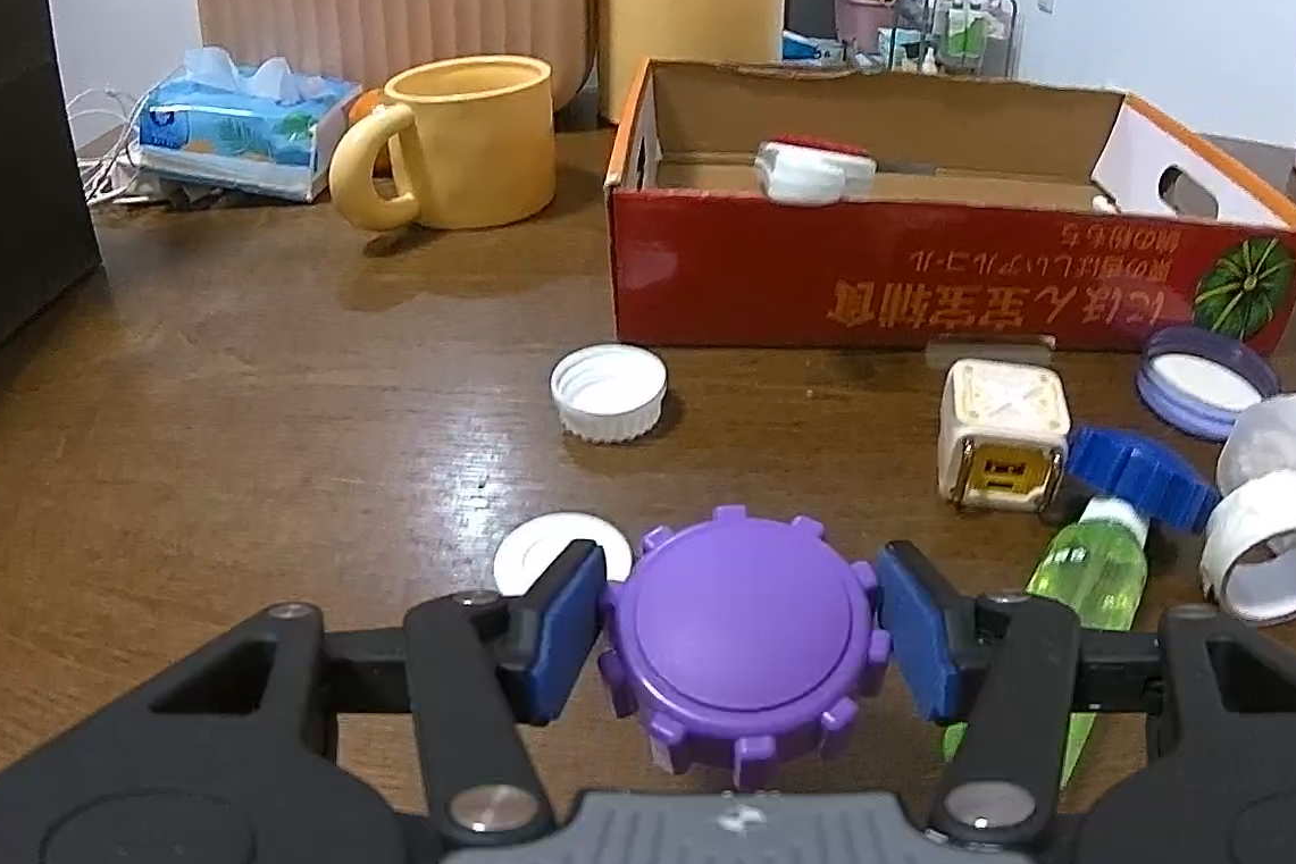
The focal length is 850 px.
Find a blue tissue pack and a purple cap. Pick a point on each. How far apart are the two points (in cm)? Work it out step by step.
Blue tissue pack: at (259, 129), depth ≈ 44.7 cm
Purple cap: at (745, 643), depth ≈ 12.6 cm
Gap in the image plane ≈ 34.8 cm
Depth gap = 44.7 - 12.6 = 32.1 cm
Total distance = √(gap in the image plane² + depth gap²) = √(34.8² + 32.1²) = 47.3 cm
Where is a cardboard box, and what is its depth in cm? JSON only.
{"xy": [985, 232], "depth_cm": 32.5}
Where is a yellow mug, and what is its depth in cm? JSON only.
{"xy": [467, 129], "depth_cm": 41.5}
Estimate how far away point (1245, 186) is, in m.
0.395
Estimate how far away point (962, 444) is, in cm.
26.5
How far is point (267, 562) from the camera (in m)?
0.235
